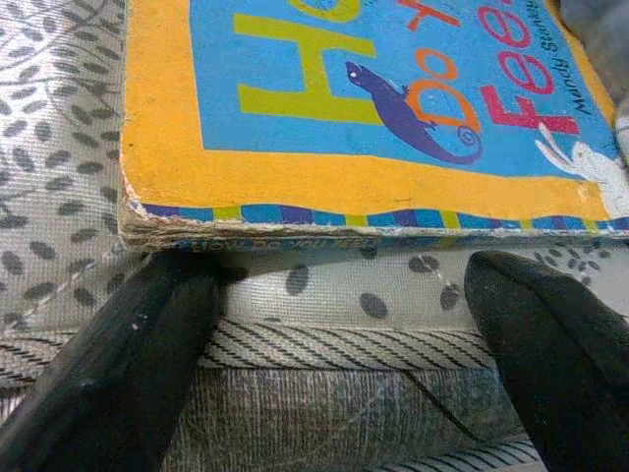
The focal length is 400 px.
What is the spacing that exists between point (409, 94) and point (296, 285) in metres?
0.071

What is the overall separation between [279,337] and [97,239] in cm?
4.5

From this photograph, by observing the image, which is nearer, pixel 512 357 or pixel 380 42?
pixel 512 357

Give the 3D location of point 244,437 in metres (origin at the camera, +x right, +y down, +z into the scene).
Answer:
(-0.016, 0.044, 0.087)

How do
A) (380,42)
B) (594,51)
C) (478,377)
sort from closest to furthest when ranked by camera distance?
1. (478,377)
2. (380,42)
3. (594,51)

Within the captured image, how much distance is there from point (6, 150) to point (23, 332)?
0.042 m

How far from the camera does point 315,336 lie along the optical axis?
92 millimetres

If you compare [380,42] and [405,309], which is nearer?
[405,309]

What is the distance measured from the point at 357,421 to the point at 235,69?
92mm

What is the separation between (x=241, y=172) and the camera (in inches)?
3.58

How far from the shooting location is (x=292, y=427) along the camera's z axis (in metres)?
0.089

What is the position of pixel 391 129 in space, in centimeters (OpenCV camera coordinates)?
(2.1, -3.1, 11.5)

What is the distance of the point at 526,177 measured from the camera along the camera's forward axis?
13.1 cm

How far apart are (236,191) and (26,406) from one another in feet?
0.170

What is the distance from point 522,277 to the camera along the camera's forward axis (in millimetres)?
80

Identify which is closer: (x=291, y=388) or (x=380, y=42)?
(x=291, y=388)

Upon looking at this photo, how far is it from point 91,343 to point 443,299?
0.270 feet

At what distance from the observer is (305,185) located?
95 millimetres

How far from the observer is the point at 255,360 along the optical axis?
0.087 metres

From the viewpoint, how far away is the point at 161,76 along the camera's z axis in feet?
0.316

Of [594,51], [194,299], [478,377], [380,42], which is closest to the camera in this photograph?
[194,299]

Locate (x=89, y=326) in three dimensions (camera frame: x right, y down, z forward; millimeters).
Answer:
(-37, 14, 64)

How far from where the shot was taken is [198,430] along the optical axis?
0.085 meters
